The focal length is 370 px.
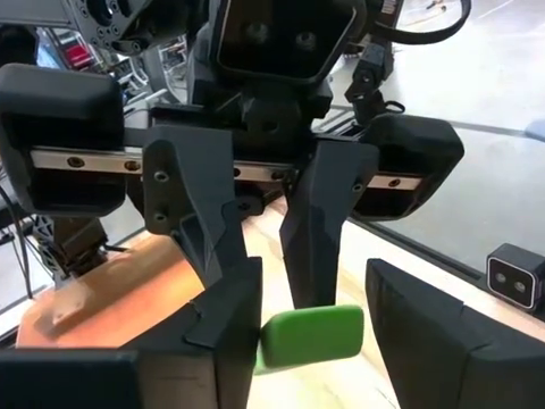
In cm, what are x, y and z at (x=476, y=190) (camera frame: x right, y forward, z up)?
(94.9, 168.1, 6.6)

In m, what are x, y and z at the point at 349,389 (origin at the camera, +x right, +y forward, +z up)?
(0.071, 0.337, -0.171)

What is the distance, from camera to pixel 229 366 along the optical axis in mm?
69

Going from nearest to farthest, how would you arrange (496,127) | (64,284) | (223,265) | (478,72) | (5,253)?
(223,265), (64,284), (496,127), (478,72), (5,253)

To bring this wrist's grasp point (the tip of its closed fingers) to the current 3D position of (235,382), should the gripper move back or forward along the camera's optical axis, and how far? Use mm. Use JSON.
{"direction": "back", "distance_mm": 35}

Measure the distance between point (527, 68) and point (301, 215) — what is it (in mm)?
3008

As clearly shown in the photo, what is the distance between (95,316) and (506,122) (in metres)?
2.222

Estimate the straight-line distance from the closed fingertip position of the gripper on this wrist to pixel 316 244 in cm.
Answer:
2.2

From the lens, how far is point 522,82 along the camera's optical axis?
2.311m

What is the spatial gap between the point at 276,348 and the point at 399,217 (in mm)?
137

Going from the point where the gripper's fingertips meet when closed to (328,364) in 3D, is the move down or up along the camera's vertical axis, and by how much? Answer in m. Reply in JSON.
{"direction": "down", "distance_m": 0.140}

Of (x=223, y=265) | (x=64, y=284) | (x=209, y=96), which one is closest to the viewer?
(x=223, y=265)

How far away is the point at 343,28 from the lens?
5.17 inches

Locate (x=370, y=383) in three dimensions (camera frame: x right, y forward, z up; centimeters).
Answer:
(9.1, 33.4, -16.5)

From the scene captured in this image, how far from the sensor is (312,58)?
0.470ft

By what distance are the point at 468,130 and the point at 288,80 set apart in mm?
2324

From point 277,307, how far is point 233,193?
35.2 centimetres

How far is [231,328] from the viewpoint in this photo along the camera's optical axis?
0.225 feet

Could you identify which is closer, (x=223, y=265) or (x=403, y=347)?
(x=403, y=347)

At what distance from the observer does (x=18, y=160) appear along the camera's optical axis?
0.129m

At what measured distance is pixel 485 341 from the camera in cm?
5.9

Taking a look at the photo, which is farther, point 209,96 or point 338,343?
point 209,96

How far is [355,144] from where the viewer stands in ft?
0.473

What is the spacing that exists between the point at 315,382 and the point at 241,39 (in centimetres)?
32.5

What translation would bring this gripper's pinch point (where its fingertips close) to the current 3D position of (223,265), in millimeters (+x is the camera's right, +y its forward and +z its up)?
(-29, 10, 0)

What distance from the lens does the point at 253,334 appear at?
0.288 ft
